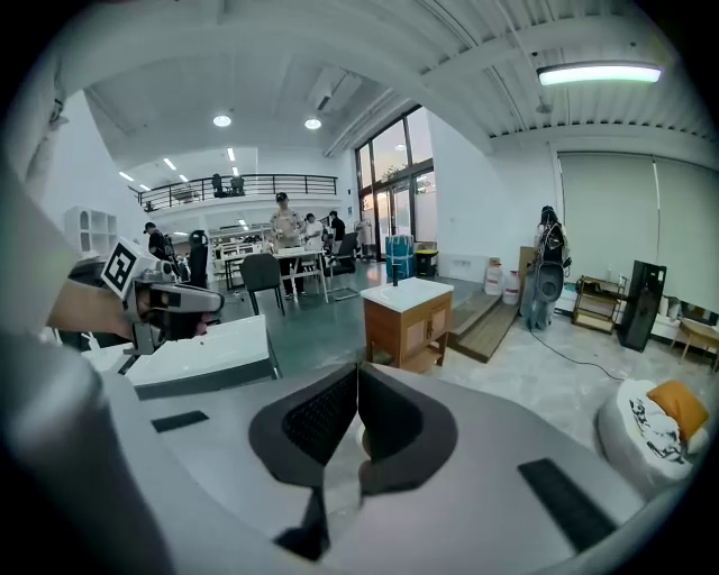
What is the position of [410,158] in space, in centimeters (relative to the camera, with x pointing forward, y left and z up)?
(416.1, -148.3, 364.1)

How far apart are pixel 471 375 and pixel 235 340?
5.858ft

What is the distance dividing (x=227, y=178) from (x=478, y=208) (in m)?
8.39

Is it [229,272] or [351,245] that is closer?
[351,245]

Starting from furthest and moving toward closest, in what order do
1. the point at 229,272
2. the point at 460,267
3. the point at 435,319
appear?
the point at 229,272, the point at 460,267, the point at 435,319

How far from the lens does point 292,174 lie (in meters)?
5.94

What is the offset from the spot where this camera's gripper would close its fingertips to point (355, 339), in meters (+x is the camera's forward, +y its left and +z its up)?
(1.399, 0.027, -0.447)

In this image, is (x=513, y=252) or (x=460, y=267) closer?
(x=513, y=252)

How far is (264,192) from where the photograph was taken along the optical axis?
18.989 ft

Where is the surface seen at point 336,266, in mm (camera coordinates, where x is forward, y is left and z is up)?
(2527, 342, 271)

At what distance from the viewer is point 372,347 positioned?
135.1 centimetres

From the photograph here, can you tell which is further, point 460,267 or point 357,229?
point 357,229

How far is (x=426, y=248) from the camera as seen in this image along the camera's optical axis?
4264mm

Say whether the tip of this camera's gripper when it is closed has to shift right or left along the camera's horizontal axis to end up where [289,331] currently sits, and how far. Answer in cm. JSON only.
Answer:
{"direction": "left", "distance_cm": 72.9}

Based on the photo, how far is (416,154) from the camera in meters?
3.98

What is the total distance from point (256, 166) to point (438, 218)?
6.94 m

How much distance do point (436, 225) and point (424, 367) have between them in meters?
3.79

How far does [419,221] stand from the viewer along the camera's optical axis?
4458 mm

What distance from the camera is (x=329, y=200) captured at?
6796 mm

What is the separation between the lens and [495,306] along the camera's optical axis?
7.517ft

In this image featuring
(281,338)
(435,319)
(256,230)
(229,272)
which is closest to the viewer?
(435,319)

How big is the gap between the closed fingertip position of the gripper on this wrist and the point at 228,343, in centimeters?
84.2

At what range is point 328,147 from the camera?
6216 mm

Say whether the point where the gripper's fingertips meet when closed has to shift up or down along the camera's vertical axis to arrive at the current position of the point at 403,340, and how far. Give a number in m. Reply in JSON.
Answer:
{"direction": "down", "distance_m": 0.297}

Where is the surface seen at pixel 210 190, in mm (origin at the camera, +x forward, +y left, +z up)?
(4949, 5881, 3745)

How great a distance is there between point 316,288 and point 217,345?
266.5 centimetres

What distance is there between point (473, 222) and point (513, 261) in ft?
3.52
